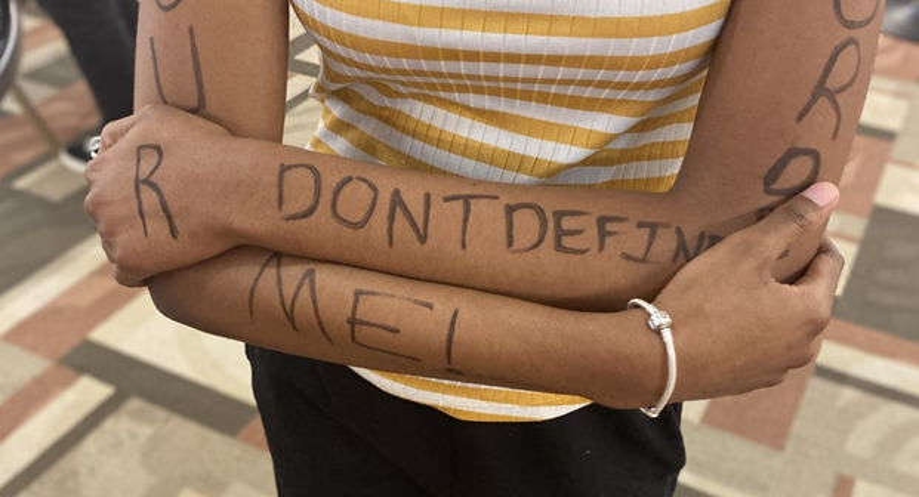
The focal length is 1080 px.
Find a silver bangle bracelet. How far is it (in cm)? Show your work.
Location: (668, 337)
Edge pixels: (653, 305), (666, 406)
Apparent size = sqrt((666 - 653)**2 + (406 - 305)**2) = 102 px
True size ~ 5.6 cm
Distance from the camera = focal length * true size / apparent size = 1080 * 5.6 / 102 = 59.3 cm
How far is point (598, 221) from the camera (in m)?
0.626
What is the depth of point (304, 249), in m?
0.647
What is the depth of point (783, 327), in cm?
59.8
